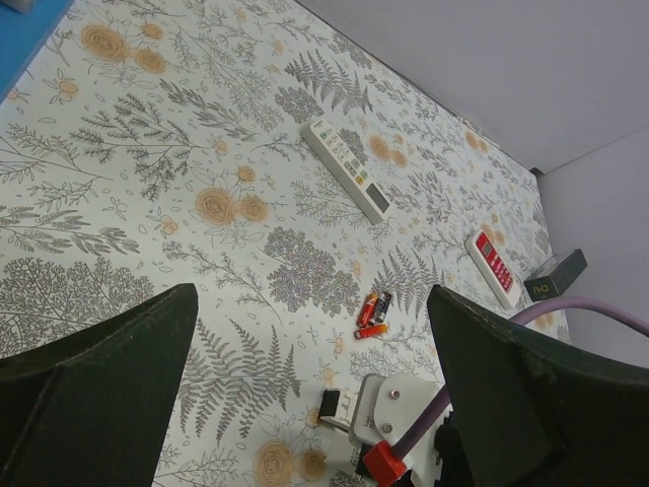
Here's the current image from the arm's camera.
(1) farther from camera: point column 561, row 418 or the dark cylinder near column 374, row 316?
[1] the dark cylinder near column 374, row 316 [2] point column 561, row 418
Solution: 1
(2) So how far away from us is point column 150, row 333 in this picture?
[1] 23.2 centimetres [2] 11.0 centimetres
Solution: 2
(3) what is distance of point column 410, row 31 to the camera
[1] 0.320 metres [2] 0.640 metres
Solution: 2
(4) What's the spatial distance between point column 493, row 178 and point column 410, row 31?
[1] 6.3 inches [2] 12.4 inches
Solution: 2
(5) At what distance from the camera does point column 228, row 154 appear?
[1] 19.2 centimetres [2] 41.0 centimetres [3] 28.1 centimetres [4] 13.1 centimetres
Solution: 2
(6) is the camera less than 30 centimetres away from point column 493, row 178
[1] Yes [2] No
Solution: 2
